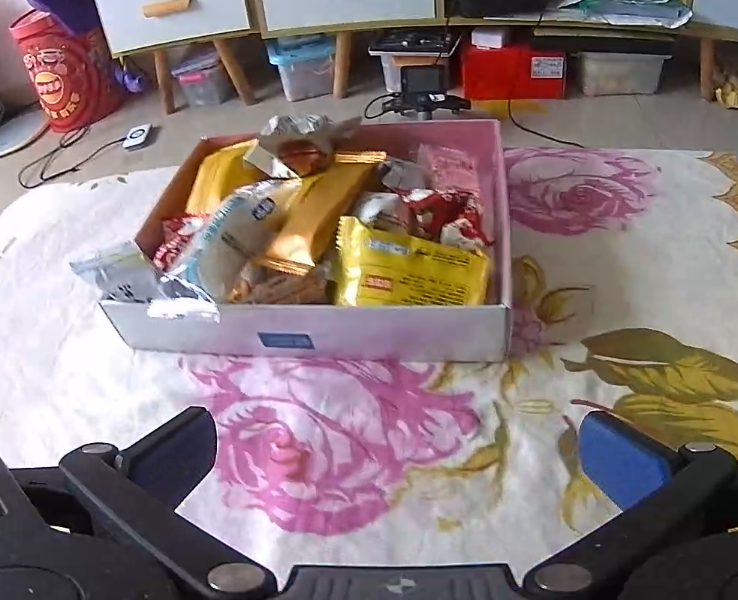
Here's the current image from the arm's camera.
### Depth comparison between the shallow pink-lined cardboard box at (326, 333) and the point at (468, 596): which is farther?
the shallow pink-lined cardboard box at (326, 333)

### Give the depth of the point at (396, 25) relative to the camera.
approximately 107.8 cm

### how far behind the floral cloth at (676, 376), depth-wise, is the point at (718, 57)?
approximately 82.7 cm

